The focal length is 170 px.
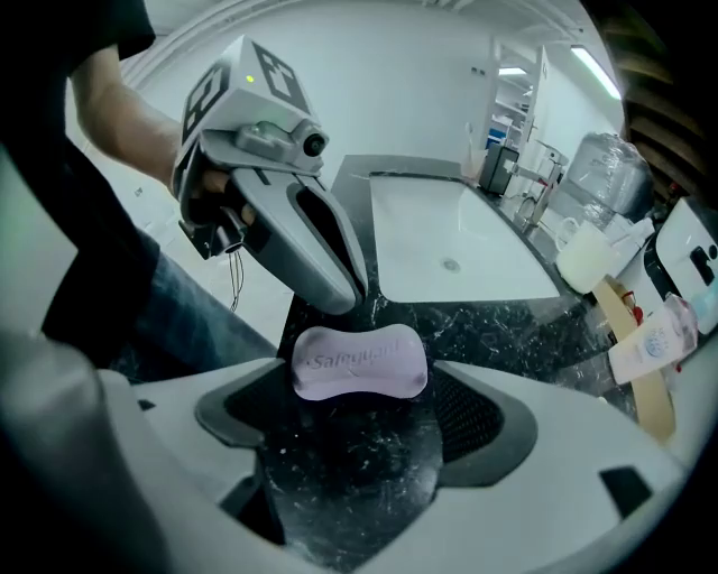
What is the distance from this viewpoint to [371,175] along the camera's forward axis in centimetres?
42.8

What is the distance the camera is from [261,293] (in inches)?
51.06

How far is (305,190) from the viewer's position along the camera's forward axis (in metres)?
0.116

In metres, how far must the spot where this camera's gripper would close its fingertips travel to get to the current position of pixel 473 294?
0.159

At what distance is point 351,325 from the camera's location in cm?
15.1

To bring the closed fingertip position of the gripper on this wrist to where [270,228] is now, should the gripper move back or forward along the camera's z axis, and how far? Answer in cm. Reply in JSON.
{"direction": "back", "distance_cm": 2.8}

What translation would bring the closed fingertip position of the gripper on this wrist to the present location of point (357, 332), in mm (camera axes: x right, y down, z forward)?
(6, -7, 41)

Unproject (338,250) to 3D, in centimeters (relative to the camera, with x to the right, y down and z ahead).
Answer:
(-1.5, -2.2, 12.4)

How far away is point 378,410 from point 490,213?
43.8 centimetres

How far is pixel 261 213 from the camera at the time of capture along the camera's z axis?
76 millimetres

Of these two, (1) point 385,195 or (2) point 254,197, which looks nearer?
(2) point 254,197

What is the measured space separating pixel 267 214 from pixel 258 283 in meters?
1.528

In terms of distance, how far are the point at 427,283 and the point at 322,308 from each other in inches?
5.14

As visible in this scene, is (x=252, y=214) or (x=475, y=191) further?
(x=475, y=191)

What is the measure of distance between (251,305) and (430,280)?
4.655 feet

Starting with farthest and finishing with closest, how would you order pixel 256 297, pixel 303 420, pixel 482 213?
pixel 256 297, pixel 482 213, pixel 303 420

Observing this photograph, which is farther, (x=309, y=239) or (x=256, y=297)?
(x=256, y=297)

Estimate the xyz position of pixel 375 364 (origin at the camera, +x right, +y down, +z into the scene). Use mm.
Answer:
(11, 54, 102)

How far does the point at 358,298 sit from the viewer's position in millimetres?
108

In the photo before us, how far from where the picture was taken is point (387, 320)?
15.4 centimetres

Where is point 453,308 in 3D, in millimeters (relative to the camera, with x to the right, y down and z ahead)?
(98, 29, 159)

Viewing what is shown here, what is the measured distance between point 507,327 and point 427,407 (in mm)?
119

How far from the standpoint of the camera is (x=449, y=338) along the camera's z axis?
0.140 metres

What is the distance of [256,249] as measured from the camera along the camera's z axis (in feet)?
0.285

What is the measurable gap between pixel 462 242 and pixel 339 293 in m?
0.236

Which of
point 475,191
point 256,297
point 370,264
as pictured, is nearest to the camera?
point 370,264

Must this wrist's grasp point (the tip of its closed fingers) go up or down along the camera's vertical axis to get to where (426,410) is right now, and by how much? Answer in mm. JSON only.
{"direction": "down", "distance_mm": 45}
